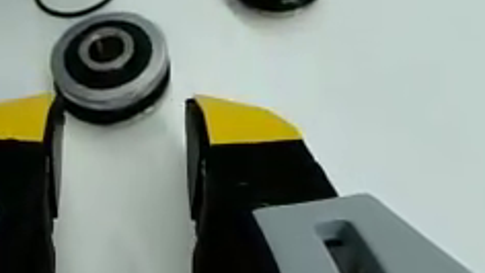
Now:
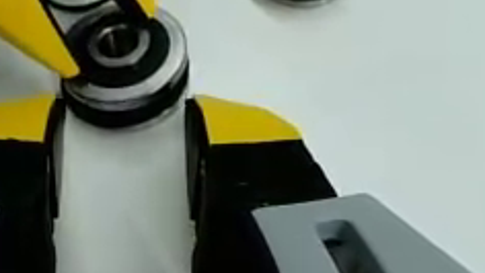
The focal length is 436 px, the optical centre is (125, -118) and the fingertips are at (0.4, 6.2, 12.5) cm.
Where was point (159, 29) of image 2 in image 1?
[143, 36]
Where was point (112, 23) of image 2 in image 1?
[101, 29]
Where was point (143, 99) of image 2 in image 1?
[128, 100]
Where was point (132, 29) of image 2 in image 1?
[119, 36]
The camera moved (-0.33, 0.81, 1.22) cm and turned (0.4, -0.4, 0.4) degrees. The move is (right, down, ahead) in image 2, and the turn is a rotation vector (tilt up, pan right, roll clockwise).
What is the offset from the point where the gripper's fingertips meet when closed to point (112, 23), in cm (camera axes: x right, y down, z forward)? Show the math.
In image 1: (101, 29)
Lens distortion: too large to triangulate
Estimated depth ≈ 13.6 cm
Right of the camera ≈ -0.4 cm
Down from the camera ≈ 4.6 cm
Offset = (right, down, depth) − fingertips = (-0.4, 4.6, 13.6) − (0.4, 6.2, 12.5) = (-0.8, -1.6, 1.1) cm
Between the fingers? maybe
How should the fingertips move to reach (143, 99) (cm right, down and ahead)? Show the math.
In image 1: (128, 100)
Lens distortion: too large to triangulate
Estimated depth ≈ 11.3 cm
Right of the camera ≈ 0.5 cm
Down from the camera ≈ 6.2 cm
Offset = (right, down, depth) − fingertips = (0.5, 6.2, 11.3) − (0.4, 6.2, 12.5) = (0.1, 0.0, -1.2) cm
Between the fingers? yes
